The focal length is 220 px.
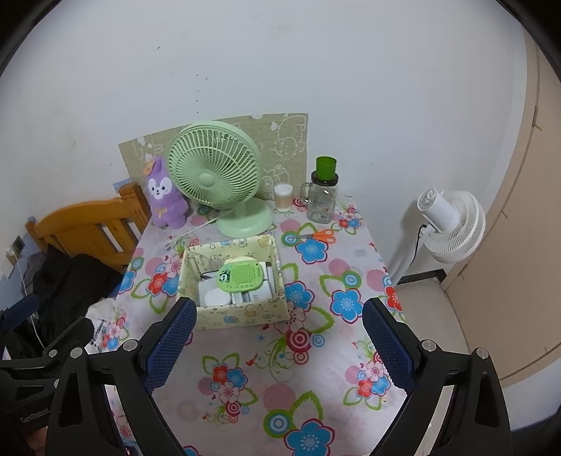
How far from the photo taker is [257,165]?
411 mm

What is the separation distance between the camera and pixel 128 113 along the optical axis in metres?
0.44

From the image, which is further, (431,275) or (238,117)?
(431,275)

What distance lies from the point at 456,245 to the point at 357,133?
0.49 meters

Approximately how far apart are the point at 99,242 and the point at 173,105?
2.348 feet

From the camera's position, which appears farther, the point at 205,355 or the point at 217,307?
the point at 205,355

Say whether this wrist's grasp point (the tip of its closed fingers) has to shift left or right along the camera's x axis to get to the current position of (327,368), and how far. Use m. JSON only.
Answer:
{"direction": "right", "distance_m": 0.089}

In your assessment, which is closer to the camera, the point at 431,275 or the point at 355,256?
the point at 355,256

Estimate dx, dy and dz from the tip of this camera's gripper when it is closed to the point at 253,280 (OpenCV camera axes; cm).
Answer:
(-5.0, 4.0, 28.0)

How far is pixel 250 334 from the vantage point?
15.65 inches

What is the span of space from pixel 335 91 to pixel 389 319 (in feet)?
1.96

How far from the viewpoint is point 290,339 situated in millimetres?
389

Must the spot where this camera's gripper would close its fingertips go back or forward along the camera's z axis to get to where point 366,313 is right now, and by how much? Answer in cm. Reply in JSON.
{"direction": "back", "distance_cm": 2.5}

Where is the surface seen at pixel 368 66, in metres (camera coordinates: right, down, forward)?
(0.246, -0.479, 0.412)

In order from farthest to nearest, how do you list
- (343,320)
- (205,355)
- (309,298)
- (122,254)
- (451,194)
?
(122,254)
(451,194)
(309,298)
(343,320)
(205,355)

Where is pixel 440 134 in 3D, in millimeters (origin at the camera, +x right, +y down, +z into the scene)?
(582, -381, 546)

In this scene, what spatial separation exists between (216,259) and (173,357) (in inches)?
15.57

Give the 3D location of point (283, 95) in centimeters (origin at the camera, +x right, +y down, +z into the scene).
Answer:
(1.2, -38.4, 48.2)

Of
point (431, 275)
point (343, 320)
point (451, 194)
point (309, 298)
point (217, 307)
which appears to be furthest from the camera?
point (431, 275)

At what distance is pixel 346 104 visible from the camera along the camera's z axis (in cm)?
50.1

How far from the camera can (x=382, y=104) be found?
0.49 m

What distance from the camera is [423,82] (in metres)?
0.42

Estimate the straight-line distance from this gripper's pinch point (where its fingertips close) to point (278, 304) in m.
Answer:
0.23

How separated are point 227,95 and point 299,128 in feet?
0.73

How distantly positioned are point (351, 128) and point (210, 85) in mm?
421

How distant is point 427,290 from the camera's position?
1202mm

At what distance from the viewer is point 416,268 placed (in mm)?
1184
